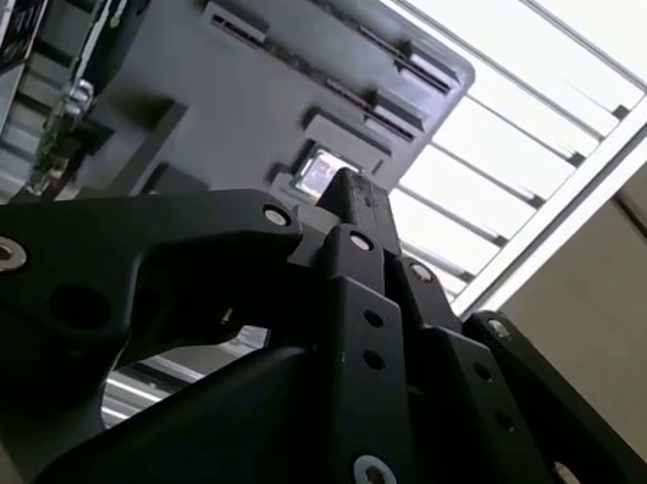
(1) How far is the spot at (346, 306) from where the picture was taken?
[a] 9 centimetres
[b] 14 centimetres
Solution: [a] 9 centimetres
(2) How far is the spot at (614, 113) from where the picture was taken?
[a] 56 centimetres
[b] 88 centimetres
[c] 36 centimetres
Solution: [c] 36 centimetres
(3) How far is the spot at (23, 209) from where the picture was taken?
[a] 5 centimetres
[b] 12 centimetres
[c] 8 centimetres
Solution: [c] 8 centimetres
(4) How far is the spot at (639, 317) from where the picture was taken?
[a] 90 centimetres
[b] 150 centimetres
[c] 423 centimetres
[d] 252 centimetres
Solution: [b] 150 centimetres
(5) How far is the spot at (545, 320) from where the picture was taken?
[a] 151 centimetres
[b] 107 centimetres
[c] 75 centimetres
Solution: [a] 151 centimetres
(6) How far is the spot at (513, 405) from where the picture was taken?
[a] 6 centimetres
[b] 20 centimetres
[c] 13 centimetres
[d] 9 centimetres
Solution: [d] 9 centimetres
(7) The spot at (16, 170) is how far from the camera?
[a] 59 centimetres
[b] 27 centimetres
[c] 40 centimetres
[d] 18 centimetres
Solution: [c] 40 centimetres
